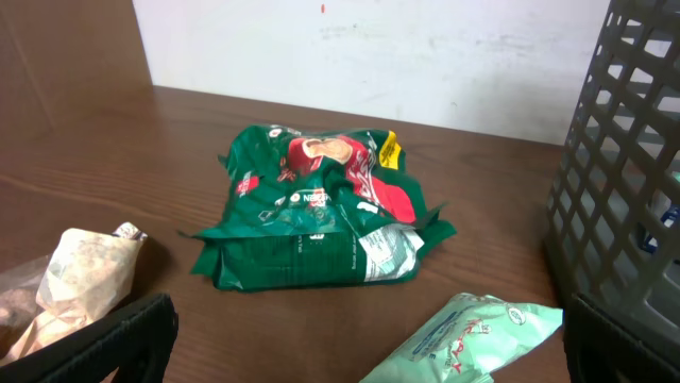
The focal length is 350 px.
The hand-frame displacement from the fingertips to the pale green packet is 0.088 m to the right, 0.100 m down and 0.084 m forward.
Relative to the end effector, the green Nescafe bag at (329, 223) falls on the left.
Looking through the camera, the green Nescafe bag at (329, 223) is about 0.275 m away.
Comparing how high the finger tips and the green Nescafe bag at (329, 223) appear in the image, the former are lower.
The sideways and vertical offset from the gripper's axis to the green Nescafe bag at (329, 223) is 0.010 m to the left and 0.072 m down.
